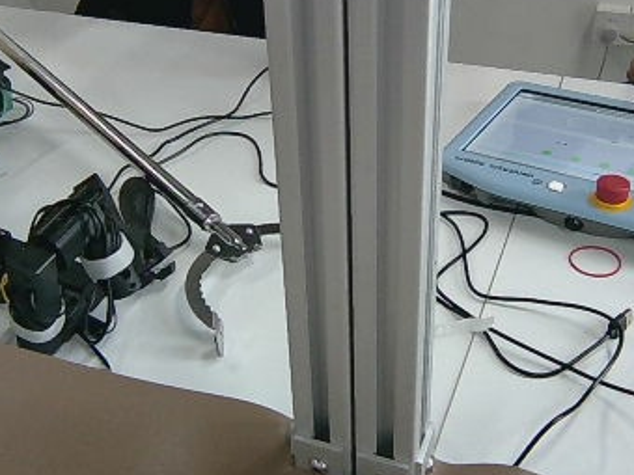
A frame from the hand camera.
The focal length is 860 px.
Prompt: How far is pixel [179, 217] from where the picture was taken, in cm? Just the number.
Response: 80.8

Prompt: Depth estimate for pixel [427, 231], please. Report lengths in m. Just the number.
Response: 0.340

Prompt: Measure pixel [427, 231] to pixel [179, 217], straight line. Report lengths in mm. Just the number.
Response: 499

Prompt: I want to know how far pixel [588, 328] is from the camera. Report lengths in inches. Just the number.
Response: 26.4

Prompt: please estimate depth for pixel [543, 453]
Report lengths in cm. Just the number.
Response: 57.5

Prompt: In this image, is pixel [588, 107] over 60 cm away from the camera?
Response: yes

